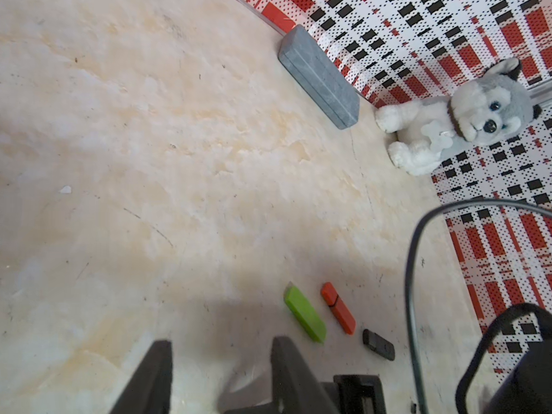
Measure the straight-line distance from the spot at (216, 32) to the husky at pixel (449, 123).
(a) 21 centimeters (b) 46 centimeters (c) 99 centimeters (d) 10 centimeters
(b)

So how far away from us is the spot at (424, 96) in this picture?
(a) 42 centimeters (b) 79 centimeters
(b)

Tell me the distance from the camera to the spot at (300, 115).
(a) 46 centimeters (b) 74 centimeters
(a)

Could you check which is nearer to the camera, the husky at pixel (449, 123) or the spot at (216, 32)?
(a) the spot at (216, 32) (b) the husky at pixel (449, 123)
(a)

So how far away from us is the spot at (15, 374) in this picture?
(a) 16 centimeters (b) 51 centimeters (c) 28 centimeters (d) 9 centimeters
(a)

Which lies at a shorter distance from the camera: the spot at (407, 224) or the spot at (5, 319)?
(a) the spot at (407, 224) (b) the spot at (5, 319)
(b)

